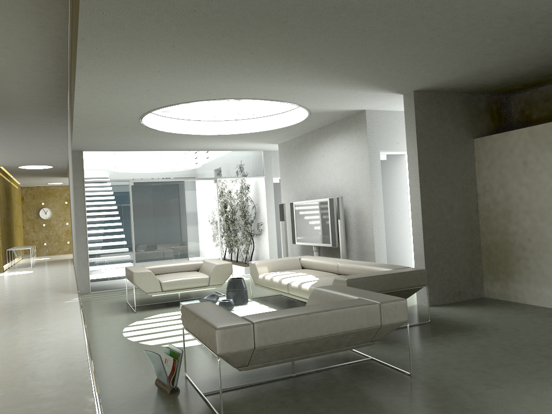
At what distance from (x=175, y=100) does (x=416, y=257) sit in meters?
3.58

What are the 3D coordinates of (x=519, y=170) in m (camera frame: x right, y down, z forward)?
(2.92, -0.44, 5.73)

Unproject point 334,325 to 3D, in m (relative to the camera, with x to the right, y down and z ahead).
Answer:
(0.40, 0.81, 3.29)

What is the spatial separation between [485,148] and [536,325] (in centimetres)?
240

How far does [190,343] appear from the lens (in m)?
4.86

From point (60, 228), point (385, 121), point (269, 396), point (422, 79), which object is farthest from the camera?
point (60, 228)

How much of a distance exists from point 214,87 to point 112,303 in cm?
418

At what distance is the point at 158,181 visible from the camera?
31.5 ft

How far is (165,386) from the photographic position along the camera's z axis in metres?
3.56

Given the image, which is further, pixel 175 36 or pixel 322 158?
pixel 322 158

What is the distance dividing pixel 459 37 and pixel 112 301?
6.45 meters

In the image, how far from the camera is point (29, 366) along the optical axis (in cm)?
439

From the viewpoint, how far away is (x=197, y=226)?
389 inches

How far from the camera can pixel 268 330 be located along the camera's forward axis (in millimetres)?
3090

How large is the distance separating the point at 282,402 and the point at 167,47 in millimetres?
2904

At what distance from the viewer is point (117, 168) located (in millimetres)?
9330

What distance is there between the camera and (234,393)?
11.2ft

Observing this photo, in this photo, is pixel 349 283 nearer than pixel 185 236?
Yes

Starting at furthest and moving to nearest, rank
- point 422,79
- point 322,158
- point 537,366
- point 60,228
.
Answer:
point 60,228 > point 322,158 > point 422,79 > point 537,366

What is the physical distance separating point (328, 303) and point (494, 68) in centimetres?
344

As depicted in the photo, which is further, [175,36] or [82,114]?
[82,114]

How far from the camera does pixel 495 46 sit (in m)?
4.48

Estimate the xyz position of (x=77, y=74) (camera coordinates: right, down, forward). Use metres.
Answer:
(-1.89, -1.26, 4.55)
